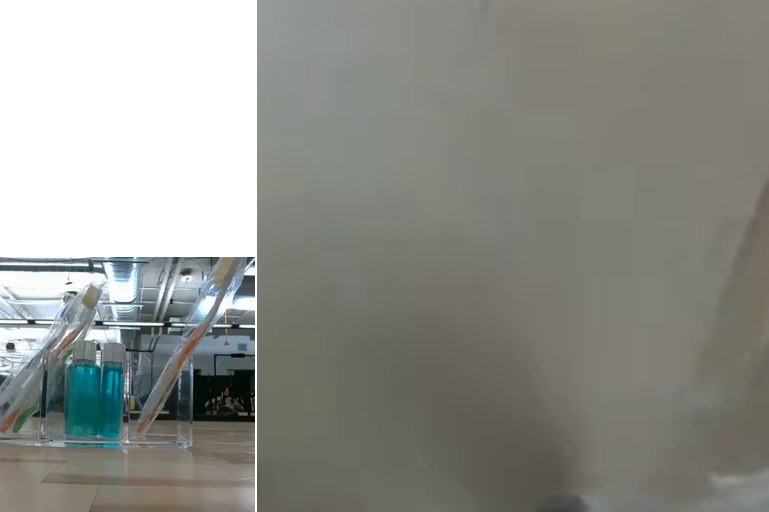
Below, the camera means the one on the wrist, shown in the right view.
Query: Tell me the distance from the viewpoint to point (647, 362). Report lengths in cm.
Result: about 10.6cm
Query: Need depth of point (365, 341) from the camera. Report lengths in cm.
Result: about 10.0cm
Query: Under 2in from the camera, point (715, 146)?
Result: nope
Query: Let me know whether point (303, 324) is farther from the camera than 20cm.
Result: nope
